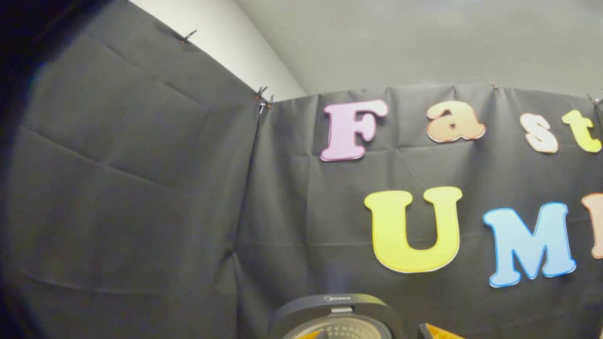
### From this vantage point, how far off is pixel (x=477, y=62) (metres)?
1.71

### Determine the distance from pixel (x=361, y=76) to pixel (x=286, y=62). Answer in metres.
0.83

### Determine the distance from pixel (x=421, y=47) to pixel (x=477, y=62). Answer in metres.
0.57

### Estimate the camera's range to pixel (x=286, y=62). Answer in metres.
2.47

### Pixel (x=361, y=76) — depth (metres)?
2.38

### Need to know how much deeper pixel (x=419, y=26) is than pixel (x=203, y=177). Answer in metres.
0.79

